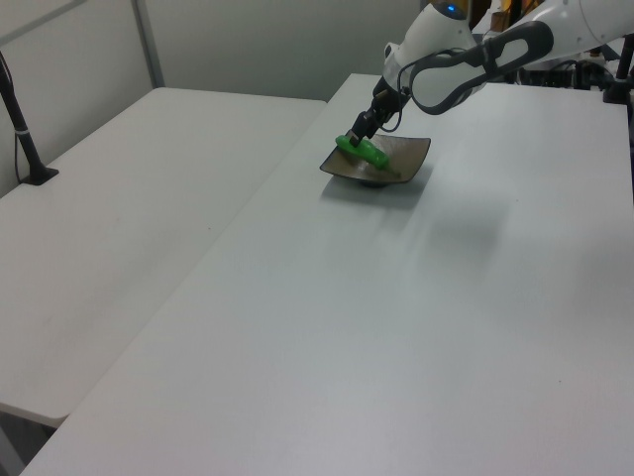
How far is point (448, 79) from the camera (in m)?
1.044
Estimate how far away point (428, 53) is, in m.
1.136
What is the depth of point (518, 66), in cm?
99.0
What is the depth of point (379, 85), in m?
1.243
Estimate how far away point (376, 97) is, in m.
1.253
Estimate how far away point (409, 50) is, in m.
1.152
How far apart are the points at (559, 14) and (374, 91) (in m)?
0.409
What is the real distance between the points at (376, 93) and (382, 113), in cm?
5.0
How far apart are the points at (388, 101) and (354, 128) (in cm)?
9.8
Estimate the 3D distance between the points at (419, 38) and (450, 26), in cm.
6.0
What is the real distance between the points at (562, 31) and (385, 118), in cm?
44.8
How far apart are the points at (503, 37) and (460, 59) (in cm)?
7.9
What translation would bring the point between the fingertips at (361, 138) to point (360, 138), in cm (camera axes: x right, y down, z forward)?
-0.5, 0.7, -4.1
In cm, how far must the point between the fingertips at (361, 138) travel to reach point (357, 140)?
4.3
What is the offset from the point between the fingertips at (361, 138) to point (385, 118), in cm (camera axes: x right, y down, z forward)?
5.1, -3.5, -4.8
